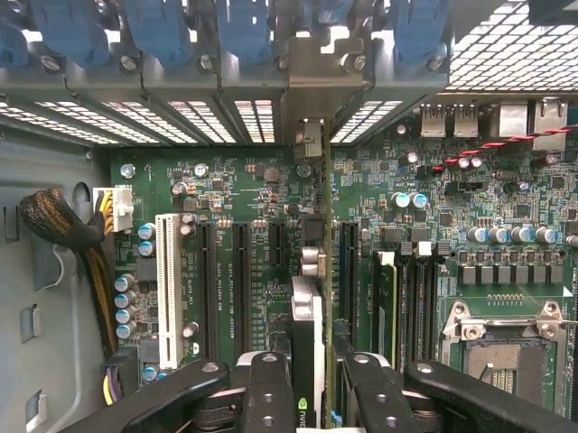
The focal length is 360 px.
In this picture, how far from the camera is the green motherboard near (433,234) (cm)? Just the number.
20.7
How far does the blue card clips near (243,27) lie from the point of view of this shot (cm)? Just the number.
8.1
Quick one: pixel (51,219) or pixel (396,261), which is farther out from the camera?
pixel (396,261)
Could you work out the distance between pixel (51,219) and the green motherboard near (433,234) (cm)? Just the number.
19.0
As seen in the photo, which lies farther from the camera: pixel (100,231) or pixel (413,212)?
pixel (413,212)
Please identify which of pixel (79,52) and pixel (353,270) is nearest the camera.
pixel (79,52)
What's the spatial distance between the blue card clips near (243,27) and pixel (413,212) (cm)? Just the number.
15.5
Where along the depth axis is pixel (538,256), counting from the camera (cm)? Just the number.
20.8
